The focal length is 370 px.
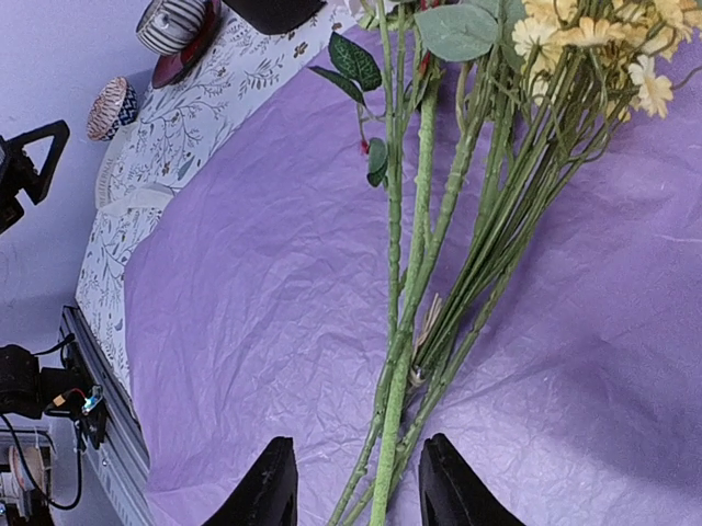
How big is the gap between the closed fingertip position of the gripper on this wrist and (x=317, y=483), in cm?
12.4

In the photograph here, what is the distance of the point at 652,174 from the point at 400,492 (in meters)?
0.192

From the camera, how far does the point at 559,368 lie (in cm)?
13.6

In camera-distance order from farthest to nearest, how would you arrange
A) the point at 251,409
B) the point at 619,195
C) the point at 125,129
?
the point at 125,129, the point at 251,409, the point at 619,195

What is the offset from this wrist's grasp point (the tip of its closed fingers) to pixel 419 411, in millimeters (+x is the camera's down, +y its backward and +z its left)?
(16, -65, -29)

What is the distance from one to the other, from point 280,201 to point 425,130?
120 mm

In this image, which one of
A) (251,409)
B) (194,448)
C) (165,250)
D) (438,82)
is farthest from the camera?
(165,250)

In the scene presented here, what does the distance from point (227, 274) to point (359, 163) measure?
128mm

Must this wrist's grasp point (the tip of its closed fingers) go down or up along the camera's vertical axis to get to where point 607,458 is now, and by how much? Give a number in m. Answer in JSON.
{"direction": "down", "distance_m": 0.030}

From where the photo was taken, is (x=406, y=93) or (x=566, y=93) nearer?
(x=566, y=93)

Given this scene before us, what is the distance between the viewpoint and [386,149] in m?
0.166

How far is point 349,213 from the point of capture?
218 mm

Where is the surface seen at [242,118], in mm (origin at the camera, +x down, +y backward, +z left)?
(-128, -311, 99)

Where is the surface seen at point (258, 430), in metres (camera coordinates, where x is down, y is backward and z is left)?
(0.110, -0.220, 0.061)

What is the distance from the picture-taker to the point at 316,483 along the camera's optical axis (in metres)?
0.189

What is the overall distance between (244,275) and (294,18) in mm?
232

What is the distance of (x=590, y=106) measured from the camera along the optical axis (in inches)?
4.27

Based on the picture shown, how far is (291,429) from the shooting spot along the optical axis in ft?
0.677

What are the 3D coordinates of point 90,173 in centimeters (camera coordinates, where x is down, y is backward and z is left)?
(-15.5, -53.7, 46.5)

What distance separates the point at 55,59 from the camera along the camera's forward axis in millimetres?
419

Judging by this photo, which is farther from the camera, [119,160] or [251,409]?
[119,160]

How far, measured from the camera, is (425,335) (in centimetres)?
15.4

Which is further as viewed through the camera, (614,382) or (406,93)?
(406,93)

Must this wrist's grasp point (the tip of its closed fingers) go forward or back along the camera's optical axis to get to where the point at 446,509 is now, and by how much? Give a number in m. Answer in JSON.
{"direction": "back", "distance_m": 0.024}

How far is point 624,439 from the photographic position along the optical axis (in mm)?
113

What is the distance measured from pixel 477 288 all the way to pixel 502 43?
0.336ft
